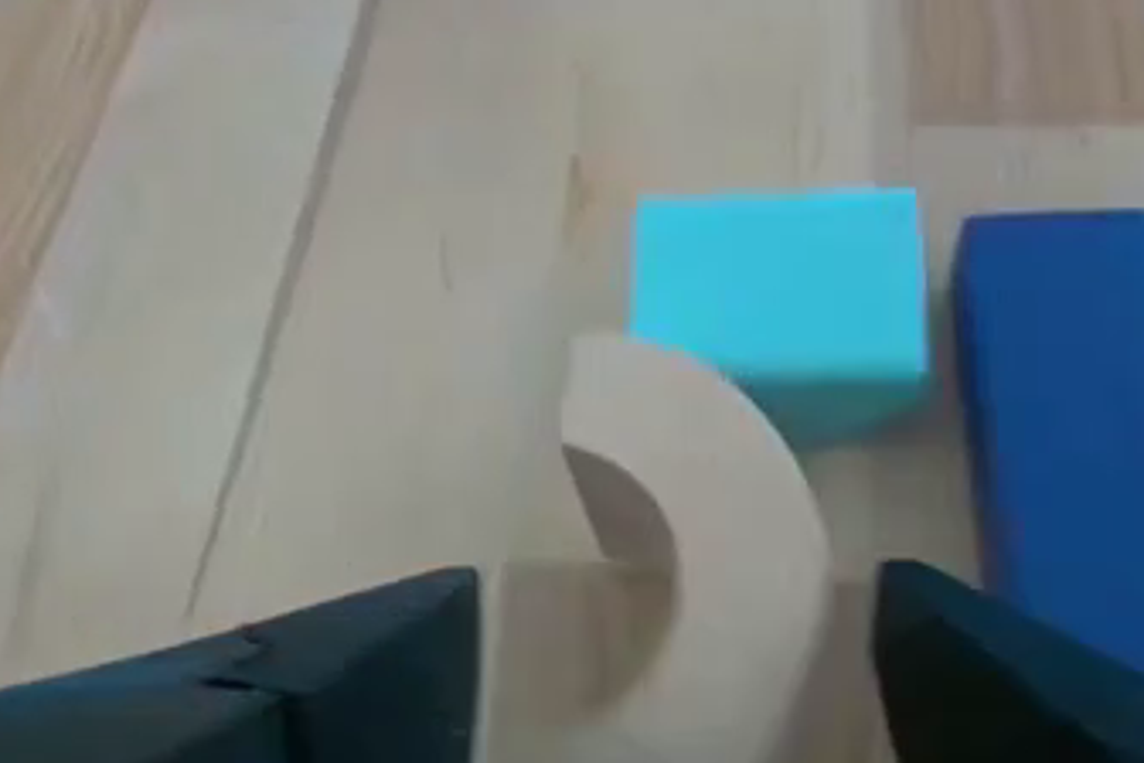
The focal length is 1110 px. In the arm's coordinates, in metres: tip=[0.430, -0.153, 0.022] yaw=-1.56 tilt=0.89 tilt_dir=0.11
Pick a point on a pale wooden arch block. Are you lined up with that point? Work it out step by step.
Pale wooden arch block: at (696, 601)
Going straight down, the gripper lands at: (674, 615)
Error right in the picture ≈ 0.003 m
Error up in the picture ≈ 0.001 m
Picture right, in the arm's axes = (cos(yaw), sin(yaw)) = (cos(-1.56), sin(-1.56)) = (0.011, -1.000)
Picture up, in the arm's axes = (-sin(yaw), cos(yaw)) = (1.000, 0.011)
Move = error right × picture right + error up × picture up = 0.003 × (0.011, -1.000) + 0.001 × (1.000, 0.011) = (0.001, -0.003) m
New position = tip + move = (0.430, -0.153) + (0.001, -0.003) = (0.431, -0.156) m
Length of the move = √(0.001² + (-0.003)²) = 0.003 m
Lined up (within 0.02 m)? 0.003 < 0.02, so yes
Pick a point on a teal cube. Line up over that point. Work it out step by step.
Teal cube: at (774, 308)
Going straight down, the gripper lands at: (674, 615)
Error right in the picture ≈ 0.014 m
Error up in the picture ≈ 0.042 m
Picture right, in the arm's axes = (cos(yaw), sin(yaw)) = (cos(-1.56), sin(-1.56)) = (0.011, -1.000)
Picture up, in the arm's axes = (-sin(yaw), cos(yaw)) = (1.000, 0.011)
Move = error right × picture right + error up × picture up = 0.014 × (0.011, -1.000) + 0.042 × (1.000, 0.011) = (0.042, -0.014) m
New position = tip + move = (0.430, -0.153) + (0.042, -0.014) = (0.472, -0.167) m
Length of the move = √(0.042² + (-0.014)²) = 0.044 m
Lined up before the move (within 0.02 m)? 0.044 ≥ 0.02, so no
